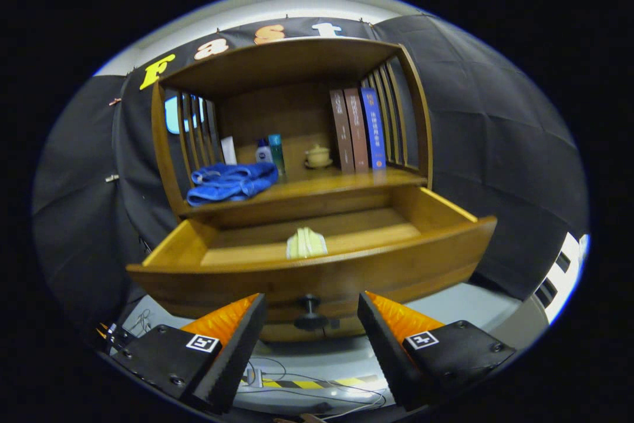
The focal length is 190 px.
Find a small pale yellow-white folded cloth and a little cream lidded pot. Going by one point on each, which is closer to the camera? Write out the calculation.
Small pale yellow-white folded cloth: pixel (305, 242), depth ≈ 34.9 cm
Little cream lidded pot: pixel (319, 156), depth ≈ 54.6 cm
Depths: 34.9 < 54.6
Closer: small pale yellow-white folded cloth
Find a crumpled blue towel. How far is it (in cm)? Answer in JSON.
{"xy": [232, 180], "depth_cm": 38.2}
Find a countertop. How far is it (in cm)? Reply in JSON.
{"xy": [338, 185], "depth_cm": 35.9}
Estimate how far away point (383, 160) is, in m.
0.476
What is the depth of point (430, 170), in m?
0.323
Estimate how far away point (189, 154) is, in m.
0.402
